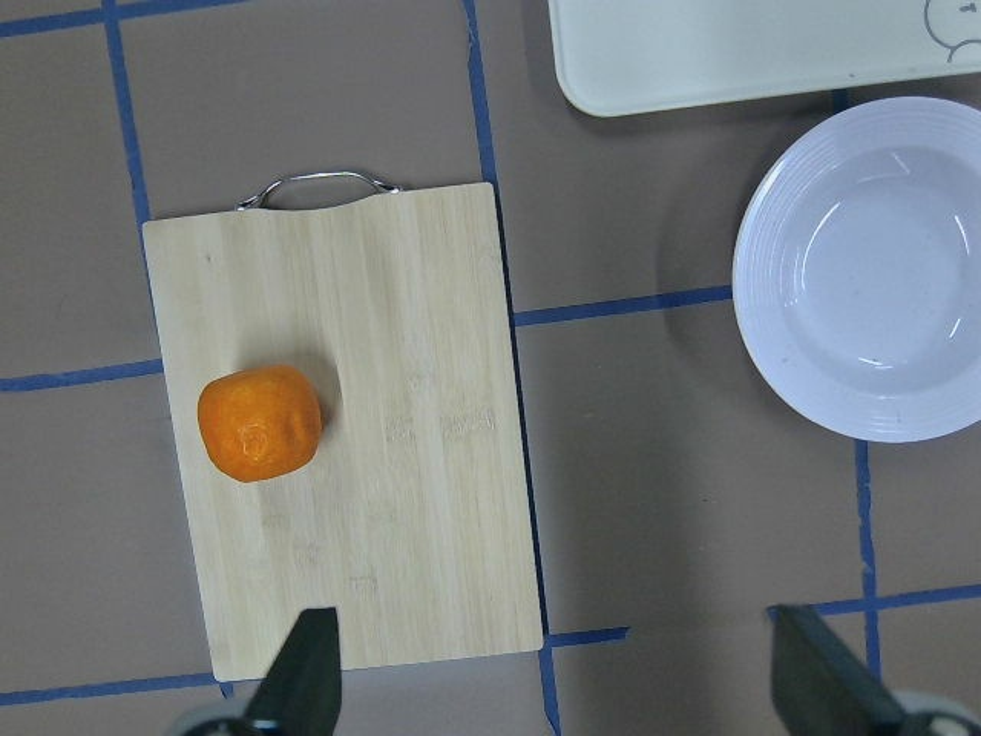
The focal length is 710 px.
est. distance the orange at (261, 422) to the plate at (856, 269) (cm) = 40.6
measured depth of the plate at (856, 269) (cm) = 48.5
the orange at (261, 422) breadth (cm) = 7.3
